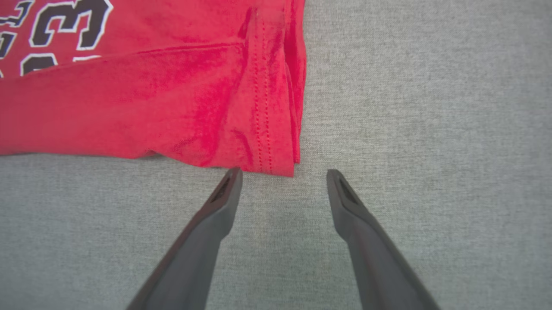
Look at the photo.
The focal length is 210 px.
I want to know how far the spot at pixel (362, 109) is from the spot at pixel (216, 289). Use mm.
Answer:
143 mm
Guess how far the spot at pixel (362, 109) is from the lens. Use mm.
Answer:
126 mm
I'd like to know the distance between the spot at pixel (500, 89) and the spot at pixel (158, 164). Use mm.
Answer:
216 mm
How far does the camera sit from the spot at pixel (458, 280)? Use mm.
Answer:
115 mm
